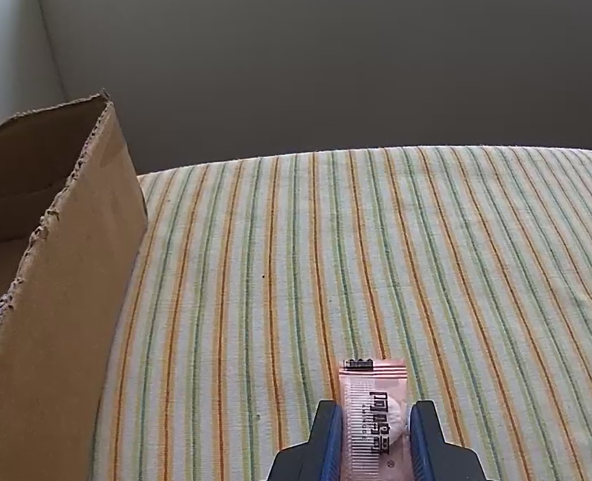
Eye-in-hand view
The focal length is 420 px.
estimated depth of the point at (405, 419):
11.0 cm
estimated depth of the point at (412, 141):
67.1 cm
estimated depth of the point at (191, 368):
13.5 cm
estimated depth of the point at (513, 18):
51.2 cm
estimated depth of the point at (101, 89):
56.6 cm
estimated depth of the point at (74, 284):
11.2 cm
